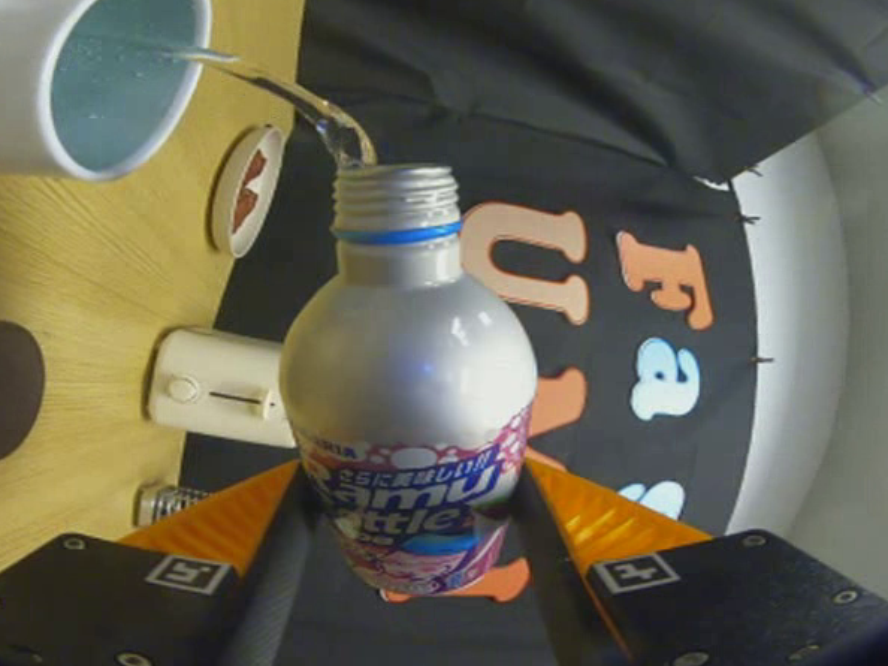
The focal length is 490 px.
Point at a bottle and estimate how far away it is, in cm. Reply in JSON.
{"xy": [405, 346], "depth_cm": 10.0}
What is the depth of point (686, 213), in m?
1.068
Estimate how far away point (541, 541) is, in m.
0.101
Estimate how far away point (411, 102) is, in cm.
93.9
